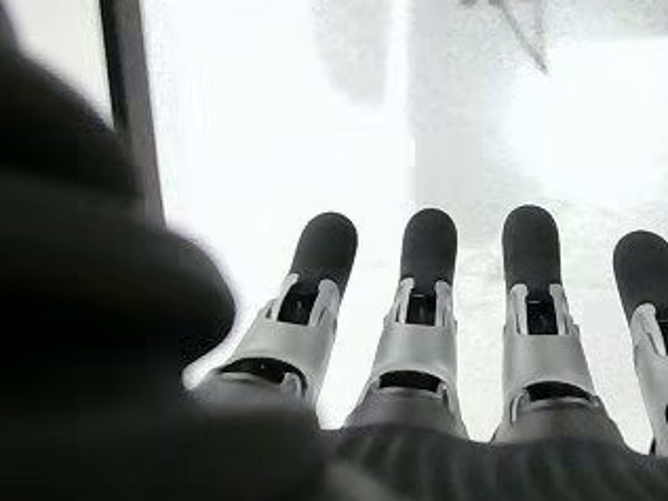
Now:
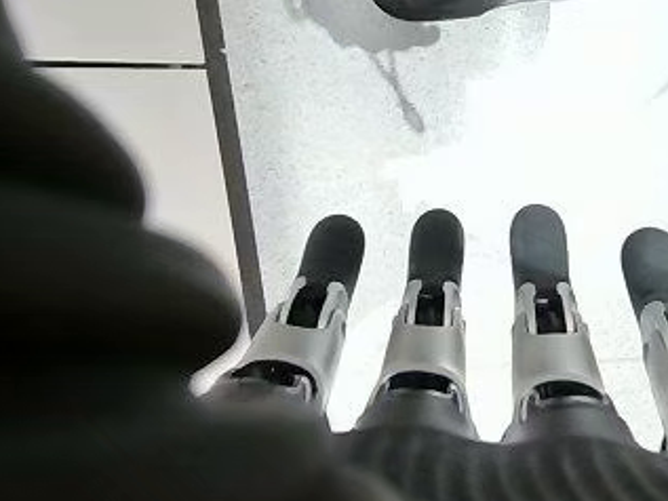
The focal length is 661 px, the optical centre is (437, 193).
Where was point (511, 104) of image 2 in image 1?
[398, 20]
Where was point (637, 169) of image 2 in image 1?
[512, 98]
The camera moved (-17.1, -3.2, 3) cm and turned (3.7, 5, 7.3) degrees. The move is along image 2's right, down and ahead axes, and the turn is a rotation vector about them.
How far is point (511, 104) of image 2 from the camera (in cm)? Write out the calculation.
In image 1: (398, 20)
Lens distortion: small
Without the rotation = (398, 20) rotated by (-3.7, -5, -7.3) degrees = (322, 73)
Disparity in x = 322 - 511 = -189 px
Pixels from centre = 322 - 437 = -115 px
Depth = (focal length * move right - pixels from centre * move ahead) / disparity = (661 * (-17.1) - (-115) * 3) / (-189) = (-11303.1 - (-345)) / (-189) = -10958.1 / (-189) = 58.0 cm
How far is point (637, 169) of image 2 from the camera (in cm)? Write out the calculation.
In image 1: (512, 98)
Lens distortion: small
Without the rotation = (512, 98) rotated by (-3.7, -5, -7.3) degrees = (444, 137)
Disparity in x = 444 - 637 = -193 px
Pixels from centre = 444 - 437 = 7 px
Depth = (focal length * move right - pixels from centre * move ahead) / disparity = (661 * (-17.1) - 7 * 3) / (-193) = (-11303.1 - 21) / (-193) = -11324.1 / (-193) = 58.7 cm
